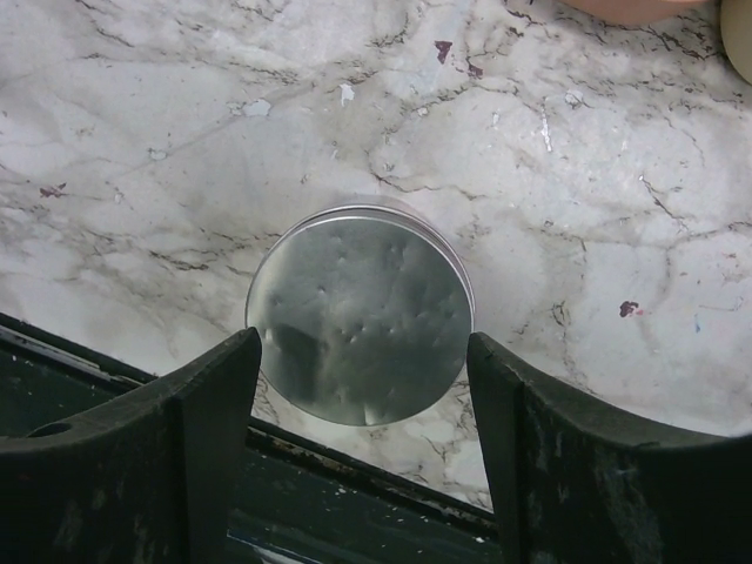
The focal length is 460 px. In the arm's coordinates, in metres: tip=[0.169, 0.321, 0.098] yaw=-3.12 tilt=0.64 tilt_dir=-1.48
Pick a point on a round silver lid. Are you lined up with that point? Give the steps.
Round silver lid: pixel (362, 311)
Where the gripper would land if lowered straight down: (366, 328)
Error right in the image ≈ -0.002 m
Error up in the image ≈ 0.006 m
Image right, in the arm's axes = (cos(yaw), sin(yaw)) = (cos(-3.12), sin(-3.12)) = (-1.000, -0.022)
Image up, in the arm's axes = (-sin(yaw), cos(yaw)) = (0.022, -1.000)
Move = error right × image right + error up × image up = -0.002 × (-1.000, -0.022) + 0.006 × (0.022, -1.000) = (0.002, -0.006) m
Goal = tip + move = (0.169, 0.321) + (0.002, -0.006) = (0.171, 0.315) m
Distance to move = √(0.002² + (-0.006)²) = 0.006 m
Lined up (within 0.02 m)? 0.006 < 0.02, so yes
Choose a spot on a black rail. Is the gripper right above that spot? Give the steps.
Black rail: pixel (353, 470)
Where the gripper would land if lowered straight down: (366, 328)
Error right in the image ≈ -0.018 m
Error up in the image ≈ -0.112 m
Image right, in the arm's axes = (cos(yaw), sin(yaw)) = (cos(-3.12), sin(-3.12)) = (-1.000, -0.022)
Image up, in the arm's axes = (-sin(yaw), cos(yaw)) = (0.022, -1.000)
Move = error right × image right + error up × image up = -0.018 × (-1.000, -0.022) + (-0.112) × (0.022, -1.000) = (0.016, 0.112) m
Goal = tip + move = (0.169, 0.321) + (0.016, 0.112) = (0.185, 0.433) m
Distance to move = √(0.016² + 0.112²) = 0.113 m
Lined up (within 0.02 m)? 0.113 ≥ 0.02, so no
